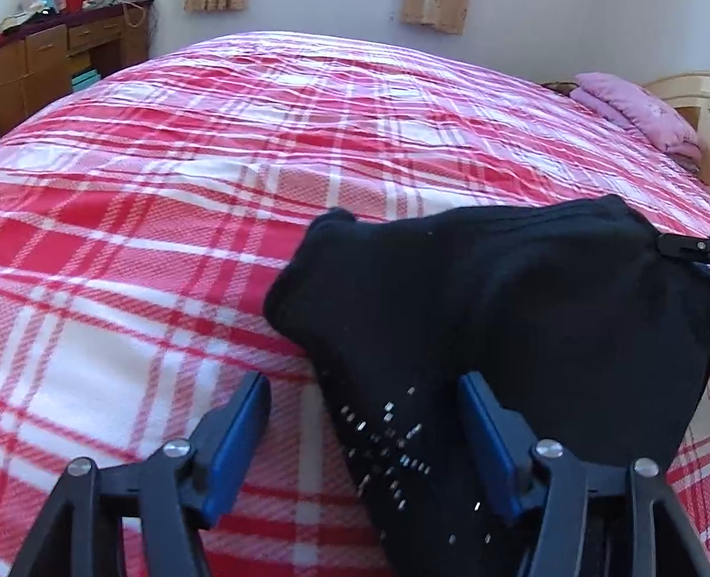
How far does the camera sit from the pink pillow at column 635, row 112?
856 millimeters
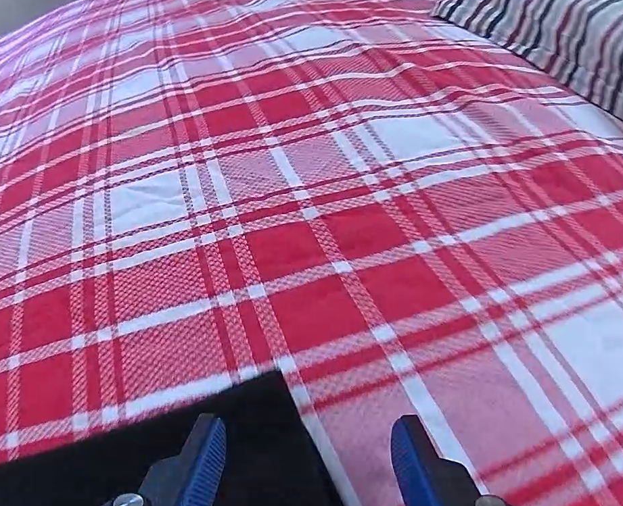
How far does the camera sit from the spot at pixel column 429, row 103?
255 millimeters
